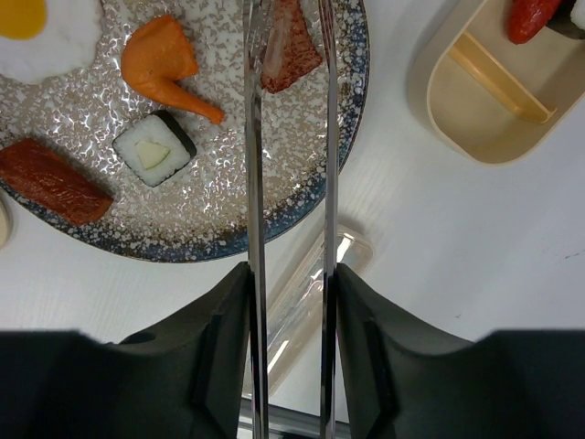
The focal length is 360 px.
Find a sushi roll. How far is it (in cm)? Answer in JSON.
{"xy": [155, 148], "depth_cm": 23.9}
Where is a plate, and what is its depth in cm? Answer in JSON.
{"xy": [187, 219], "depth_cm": 28.8}
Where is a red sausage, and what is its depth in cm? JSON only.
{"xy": [531, 16], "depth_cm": 22.9}
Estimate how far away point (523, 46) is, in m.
0.259
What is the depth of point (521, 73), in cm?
26.7
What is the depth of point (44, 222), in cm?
28.4
